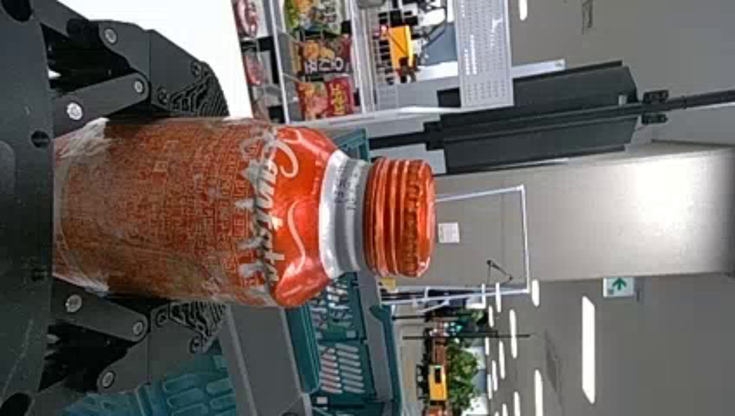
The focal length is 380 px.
How far is pixel (293, 219) to the basket at (342, 347)? Roughly is fine. -> 0.5 meters
How far is pixel (605, 234) to the red-orange bottle at (191, 208)? Roughly is fine. -> 2.5 meters
How far is pixel (501, 257) to pixel (697, 248)? Roughly is fine. -> 1.0 meters
How far is pixel (708, 264) to pixel (553, 66)? Roughly is fine. -> 1.4 meters
Compute the depth difference, the basket at (342, 347) minus pixel (163, 387). Roughly is fine. -> 0.3 meters
Determine whether the red-orange bottle at (191, 208) is located at a distance greater than 0.05 meters from the camera. -> Yes
camera to pixel (553, 66) distance pls
Roughly is fine. -> 1.9 meters
